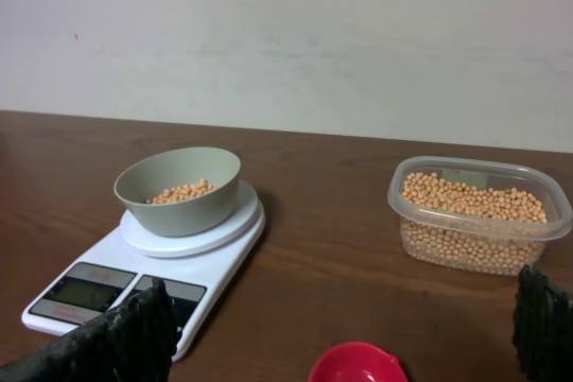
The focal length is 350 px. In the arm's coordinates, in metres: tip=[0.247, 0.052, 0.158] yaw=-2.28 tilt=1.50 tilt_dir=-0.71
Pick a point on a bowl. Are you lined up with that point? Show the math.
Bowl: at (173, 169)
Spot straight below the gripper: below the picture
Gap right in the picture: about -0.189 m
Gap up in the picture: about 0.287 m
Picture right, in the arm's axes = (cos(yaw), sin(yaw)) = (cos(-2.28), sin(-2.28)) = (-0.651, -0.759)
Picture up, in the arm's axes = (-sin(yaw), cos(yaw)) = (0.759, -0.651)
Move = gap right * picture right + gap up * picture up = -0.189 * (-0.651, -0.759) + 0.287 * (0.759, -0.651) = (0.341, -0.043) m
Target = tip + move = (0.247, 0.052) + (0.341, -0.043) = (0.588, 0.009) m
Length of the move = sqrt(0.341^2 + (-0.043)^2) = 0.344 m
Lined up (within 0.02 m)? 0.344 >= 0.02, so no
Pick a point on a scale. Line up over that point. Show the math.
Scale: at (194, 260)
Spot straight below the gripper: below the picture
Gap right in the picture: about -0.138 m
Gap up in the picture: about 0.186 m
Picture right, in the arm's axes = (cos(yaw), sin(yaw)) = (cos(-2.28), sin(-2.28)) = (-0.651, -0.759)
Picture up, in the arm's axes = (-sin(yaw), cos(yaw)) = (0.759, -0.651)
Move = gap right * picture right + gap up * picture up = -0.138 * (-0.651, -0.759) + 0.186 * (0.759, -0.651) = (0.231, -0.016) m
Target = tip + move = (0.247, 0.052) + (0.231, -0.016) = (0.478, 0.036) m
Length of the move = sqrt(0.231^2 + (-0.016)^2) = 0.232 m
Already lined up (within 0.02 m)? 0.232 >= 0.02, so no
